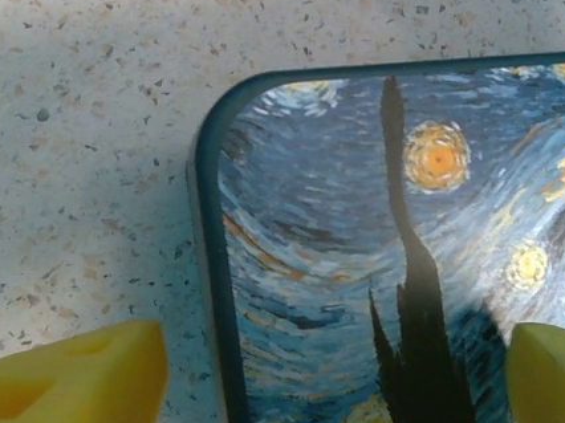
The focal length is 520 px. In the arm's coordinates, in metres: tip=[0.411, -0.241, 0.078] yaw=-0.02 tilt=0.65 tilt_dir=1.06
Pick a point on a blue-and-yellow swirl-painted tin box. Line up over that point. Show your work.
Blue-and-yellow swirl-painted tin box: at (395, 212)
Spot straight below the gripper: (335, 349)
Offset right in the picture ≈ 0.007 m
Offset up in the picture ≈ 0.024 m
Picture right, in the arm's axes = (cos(yaw), sin(yaw)) = (cos(-0.02), sin(-0.02)) = (1.000, -0.020)
Picture up, in the arm's axes = (-sin(yaw), cos(yaw)) = (0.020, 1.000)
Move = offset right * picture right + offset up * picture up = 0.007 * (1.000, -0.020) + 0.024 * (0.020, 1.000) = (0.007, 0.024) m
New position = tip + move = (0.411, -0.241) + (0.007, 0.024) = (0.418, -0.217) m
Length of the move = sqrt(0.007^2 + 0.024^2) = 0.025 m
Already lined up (within 0.02 m)? 0.025 >= 0.02, so no
